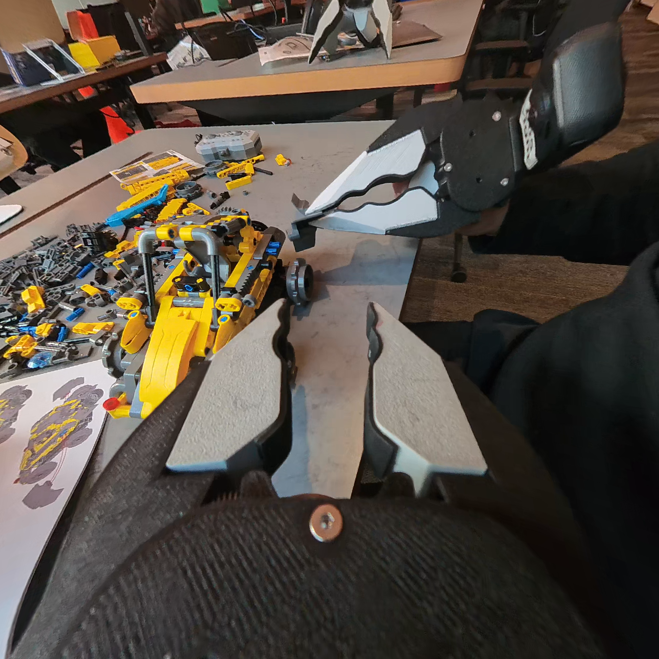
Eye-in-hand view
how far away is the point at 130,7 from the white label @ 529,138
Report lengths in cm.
635.8
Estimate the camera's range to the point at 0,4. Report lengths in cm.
117.6
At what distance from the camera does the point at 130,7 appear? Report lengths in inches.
150.6
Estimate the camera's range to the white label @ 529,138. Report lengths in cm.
17.7
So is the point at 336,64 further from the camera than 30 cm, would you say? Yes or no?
yes
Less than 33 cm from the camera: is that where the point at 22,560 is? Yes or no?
yes
